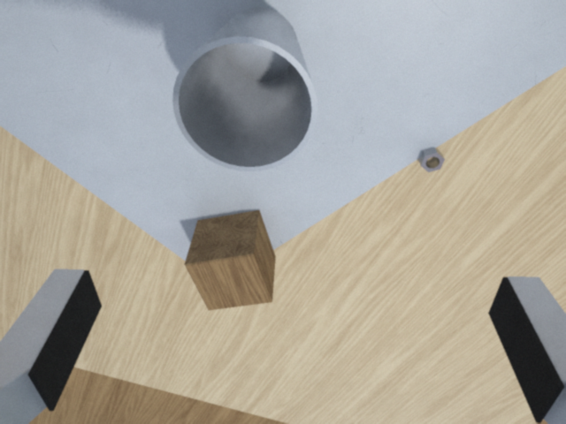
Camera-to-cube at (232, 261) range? Approximately 353mm.
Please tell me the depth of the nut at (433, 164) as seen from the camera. Approximately 354mm.
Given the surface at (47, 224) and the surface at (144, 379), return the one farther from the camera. The surface at (144, 379).
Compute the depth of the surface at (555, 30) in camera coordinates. Approximately 292mm.
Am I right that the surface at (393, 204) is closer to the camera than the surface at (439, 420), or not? Yes.
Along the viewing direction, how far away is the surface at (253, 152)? Approximately 260mm.
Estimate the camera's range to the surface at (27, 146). Approximately 366mm.
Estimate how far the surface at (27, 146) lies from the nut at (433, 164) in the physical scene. Approximately 330mm.
